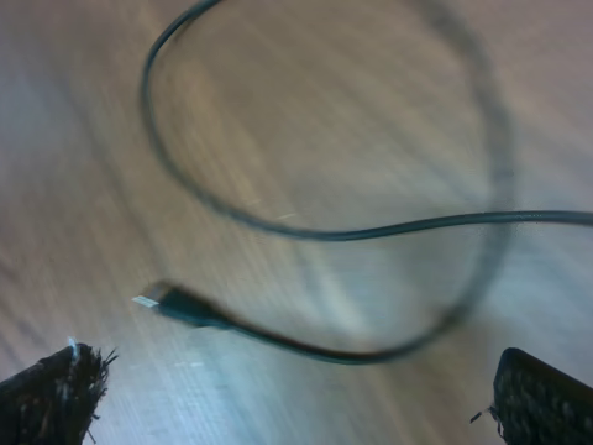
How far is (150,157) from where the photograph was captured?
23.4cm

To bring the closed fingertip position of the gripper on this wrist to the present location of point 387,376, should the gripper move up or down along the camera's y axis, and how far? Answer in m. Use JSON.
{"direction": "down", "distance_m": 0.035}

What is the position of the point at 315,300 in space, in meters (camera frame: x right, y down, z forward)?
(0.009, 0.038, 0.195)

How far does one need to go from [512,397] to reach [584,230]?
0.379ft

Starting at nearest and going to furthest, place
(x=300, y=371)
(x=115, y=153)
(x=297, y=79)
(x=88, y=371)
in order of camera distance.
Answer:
(x=88, y=371) < (x=300, y=371) < (x=297, y=79) < (x=115, y=153)

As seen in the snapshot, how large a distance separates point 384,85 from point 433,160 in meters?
0.05

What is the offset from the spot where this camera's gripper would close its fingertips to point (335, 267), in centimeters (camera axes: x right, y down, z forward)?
(1.8, -1.2, 10.0)

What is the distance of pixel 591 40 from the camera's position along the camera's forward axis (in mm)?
177

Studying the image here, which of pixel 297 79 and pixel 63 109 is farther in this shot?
pixel 63 109

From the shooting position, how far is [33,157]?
0.26 meters

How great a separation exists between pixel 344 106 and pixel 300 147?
0.100 feet

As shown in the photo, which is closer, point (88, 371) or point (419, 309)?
point (88, 371)

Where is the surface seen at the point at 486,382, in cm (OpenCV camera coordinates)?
(8.1, 6.9, 17.0)

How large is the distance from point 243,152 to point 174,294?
8.5 cm

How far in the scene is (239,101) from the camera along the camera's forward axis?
0.730ft

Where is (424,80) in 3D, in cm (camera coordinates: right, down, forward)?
(6.3, -7.0, 19.5)

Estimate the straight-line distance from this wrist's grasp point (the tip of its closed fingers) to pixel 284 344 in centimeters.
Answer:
10.5

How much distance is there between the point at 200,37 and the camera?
0.24 metres

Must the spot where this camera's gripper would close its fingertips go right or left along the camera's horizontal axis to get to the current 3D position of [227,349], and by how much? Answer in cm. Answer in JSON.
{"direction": "left", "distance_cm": 3.6}

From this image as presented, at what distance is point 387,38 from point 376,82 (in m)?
0.02

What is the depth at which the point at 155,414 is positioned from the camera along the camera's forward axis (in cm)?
21.1

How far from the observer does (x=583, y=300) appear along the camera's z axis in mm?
164

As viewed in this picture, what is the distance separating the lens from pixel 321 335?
0.630 ft

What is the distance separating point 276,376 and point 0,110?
0.26 metres

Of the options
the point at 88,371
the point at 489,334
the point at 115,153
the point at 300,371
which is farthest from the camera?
the point at 115,153

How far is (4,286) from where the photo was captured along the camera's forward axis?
251 mm
